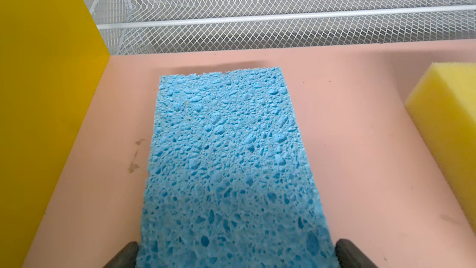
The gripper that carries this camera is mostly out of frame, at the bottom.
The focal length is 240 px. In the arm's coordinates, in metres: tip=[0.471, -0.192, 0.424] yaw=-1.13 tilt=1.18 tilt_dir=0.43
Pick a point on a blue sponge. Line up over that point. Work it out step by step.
Blue sponge: pixel (230, 178)
Where the gripper would land: (238, 257)
Gap right in the picture: about -0.003 m
Gap up in the picture: about 0.026 m
Picture right, in the arm's axes = (cos(yaw), sin(yaw)) = (cos(-1.13), sin(-1.13)) = (0.427, -0.904)
Picture up, in the arm's axes = (-sin(yaw), cos(yaw)) = (0.904, 0.427)
Move = gap right * picture right + gap up * picture up = -0.003 * (0.427, -0.904) + 0.026 * (0.904, 0.427) = (0.022, 0.014) m
Goal = tip + move = (0.471, -0.192) + (0.022, 0.014) = (0.493, -0.178) m
Length of the move = sqrt(0.022^2 + 0.014^2) = 0.026 m
Lined up to begin with (within 0.02 m)? 0.026 >= 0.02, so no
